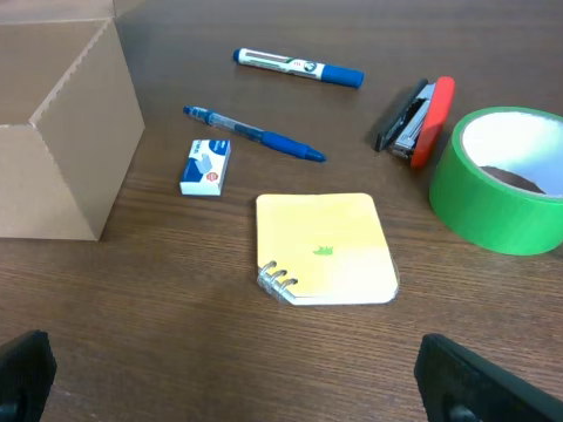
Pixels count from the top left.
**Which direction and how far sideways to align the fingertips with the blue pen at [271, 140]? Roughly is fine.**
0.03 m right

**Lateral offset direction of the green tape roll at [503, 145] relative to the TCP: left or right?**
right

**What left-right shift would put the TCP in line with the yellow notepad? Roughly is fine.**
0.05 m right

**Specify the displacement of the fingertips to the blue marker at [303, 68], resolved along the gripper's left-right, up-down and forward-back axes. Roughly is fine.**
0.07 m right / 0.04 m up / 0.34 m forward

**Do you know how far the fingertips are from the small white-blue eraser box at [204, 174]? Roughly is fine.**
0.21 m

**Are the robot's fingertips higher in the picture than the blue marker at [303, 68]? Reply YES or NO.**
NO

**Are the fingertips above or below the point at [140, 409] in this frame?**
above

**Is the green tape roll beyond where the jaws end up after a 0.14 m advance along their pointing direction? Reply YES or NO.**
YES

